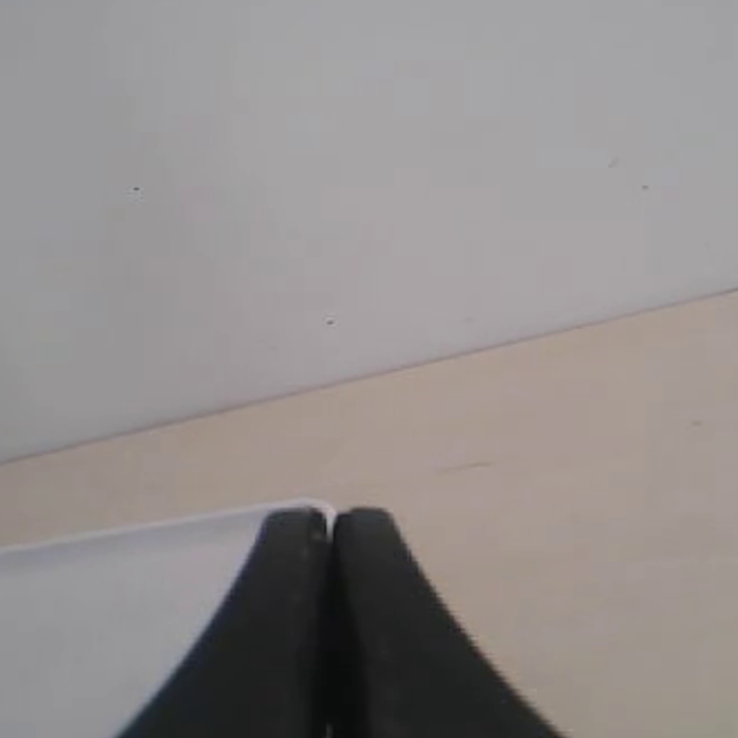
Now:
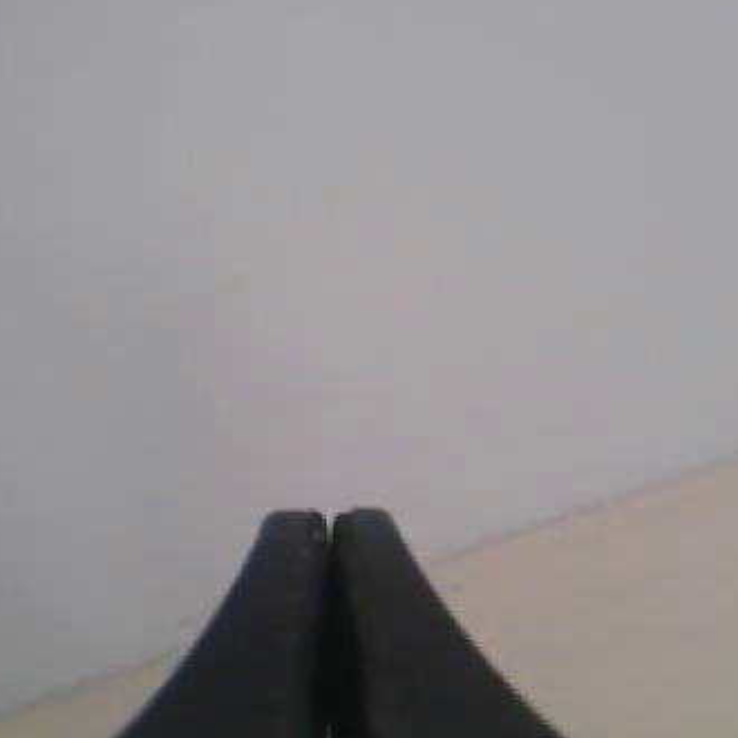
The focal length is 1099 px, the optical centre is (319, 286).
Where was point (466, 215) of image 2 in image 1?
[465, 1]
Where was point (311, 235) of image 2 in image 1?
[302, 3]
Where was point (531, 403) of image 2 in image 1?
[502, 209]
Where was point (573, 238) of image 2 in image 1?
[572, 40]
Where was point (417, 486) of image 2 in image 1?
[376, 280]
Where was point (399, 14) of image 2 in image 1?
out of view
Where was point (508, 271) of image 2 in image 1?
[500, 68]
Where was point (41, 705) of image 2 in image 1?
out of view
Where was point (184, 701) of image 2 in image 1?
on the gripper
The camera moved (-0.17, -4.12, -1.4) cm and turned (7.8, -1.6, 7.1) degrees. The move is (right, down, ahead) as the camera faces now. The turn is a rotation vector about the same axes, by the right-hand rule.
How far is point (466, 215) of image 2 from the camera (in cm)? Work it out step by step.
Same point in image 1: (465, 1)
Lens distortion: small
With the camera's turn undone = (465, 1) rotated by (-7.8, 1.6, -7.1) degrees = (466, 138)
Shift in y = 138 − 215 = -77 px
Pixels from centre = 138 − 286 = -148 px
Depth = (focal length × move down − pixels from centre × move ahead) / shift = (1099 × (-4.12) − (-148) × (-1.4)) / (-77) = (-4527.88 − 207.2) / (-77) = -4735.08 / (-77) = 61.5 cm
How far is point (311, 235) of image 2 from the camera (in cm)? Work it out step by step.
Same point in image 1: (302, 3)
Lens distortion: small
With the camera's turn undone = (302, 3) rotated by (-7.8, 1.6, -7.1) degrees = (308, 160)
Shift in y = 160 − 235 = -75 px
Pixels from centre = 160 − 286 = -126 px
Depth = (focal length × move down − pixels from centre × move ahead) / shift = (1099 × (-4.12) − (-126) × (-1.4)) / (-75) = (-4527.88 − 176.4) / (-75) = -4704.28 / (-75) = 62.7 cm
